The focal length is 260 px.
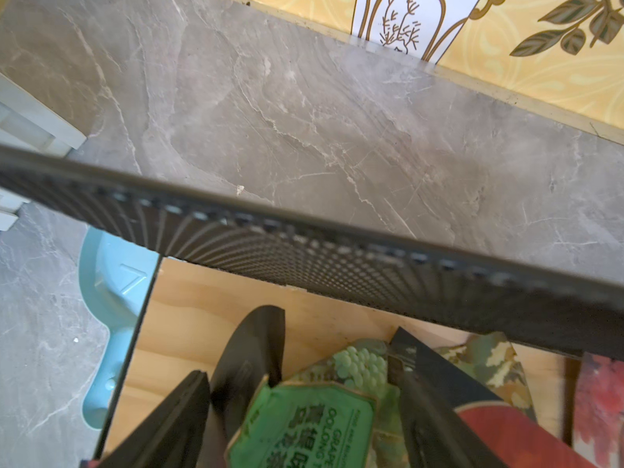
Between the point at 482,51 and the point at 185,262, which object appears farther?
the point at 482,51

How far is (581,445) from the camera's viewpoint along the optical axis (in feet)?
0.370

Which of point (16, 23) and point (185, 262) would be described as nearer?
point (185, 262)

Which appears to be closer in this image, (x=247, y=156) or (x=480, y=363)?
(x=480, y=363)

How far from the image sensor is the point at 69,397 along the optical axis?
25.0 centimetres

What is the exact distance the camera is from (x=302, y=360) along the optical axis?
0.114 m

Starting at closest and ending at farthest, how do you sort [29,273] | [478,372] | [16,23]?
[478,372] → [29,273] → [16,23]

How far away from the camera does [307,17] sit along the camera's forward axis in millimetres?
355

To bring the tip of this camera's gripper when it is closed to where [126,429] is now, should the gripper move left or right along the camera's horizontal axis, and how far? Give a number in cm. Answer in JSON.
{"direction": "left", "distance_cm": 7.4}

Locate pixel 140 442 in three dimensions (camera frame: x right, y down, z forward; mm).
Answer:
(-41, 46, 60)

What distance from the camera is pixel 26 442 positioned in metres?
0.239

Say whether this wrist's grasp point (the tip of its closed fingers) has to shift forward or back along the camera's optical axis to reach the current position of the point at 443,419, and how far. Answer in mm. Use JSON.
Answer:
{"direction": "back", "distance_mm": 29}

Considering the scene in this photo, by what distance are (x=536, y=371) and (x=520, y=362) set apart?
0.014 m

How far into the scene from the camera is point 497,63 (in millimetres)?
333

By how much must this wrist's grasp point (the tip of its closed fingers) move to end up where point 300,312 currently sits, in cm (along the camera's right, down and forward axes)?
(-0.2, -1.8, 2.4)

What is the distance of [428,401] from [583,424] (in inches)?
3.85

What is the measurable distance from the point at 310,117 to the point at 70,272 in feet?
1.048

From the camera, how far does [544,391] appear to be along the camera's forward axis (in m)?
0.117

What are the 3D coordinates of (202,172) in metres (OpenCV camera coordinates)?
(-0.128, -0.067, 0.304)

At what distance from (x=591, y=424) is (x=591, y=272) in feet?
0.897

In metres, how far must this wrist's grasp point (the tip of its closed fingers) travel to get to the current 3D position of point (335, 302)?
0.037

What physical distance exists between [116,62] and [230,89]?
15.0cm

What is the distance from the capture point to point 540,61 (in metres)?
0.317

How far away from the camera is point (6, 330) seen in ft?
0.850

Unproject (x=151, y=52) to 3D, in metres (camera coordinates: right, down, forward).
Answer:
(-0.207, -0.217, 0.329)

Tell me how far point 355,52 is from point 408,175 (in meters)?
0.170

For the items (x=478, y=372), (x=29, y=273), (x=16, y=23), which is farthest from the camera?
(x=16, y=23)
